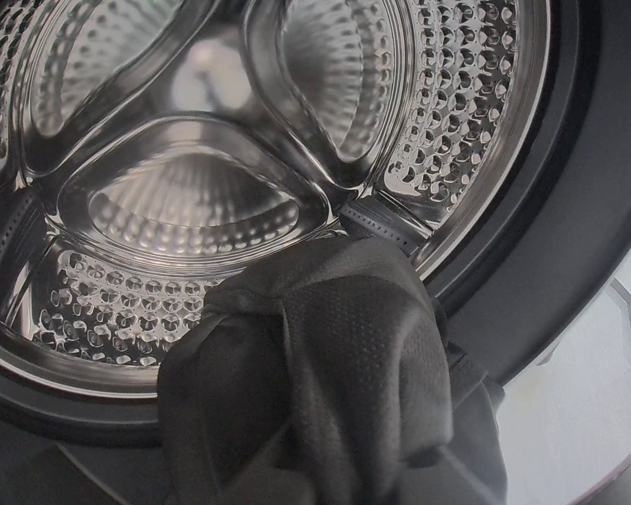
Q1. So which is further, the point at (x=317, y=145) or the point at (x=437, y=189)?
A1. The point at (x=317, y=145).

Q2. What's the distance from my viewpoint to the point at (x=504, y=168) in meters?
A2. Roughly 0.088 metres.

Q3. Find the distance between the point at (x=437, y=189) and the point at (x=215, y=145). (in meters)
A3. Roughly 0.259 metres.

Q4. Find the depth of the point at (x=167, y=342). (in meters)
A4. Roughly 0.202 metres.

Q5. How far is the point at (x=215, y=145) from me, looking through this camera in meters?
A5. Roughly 0.220 metres.

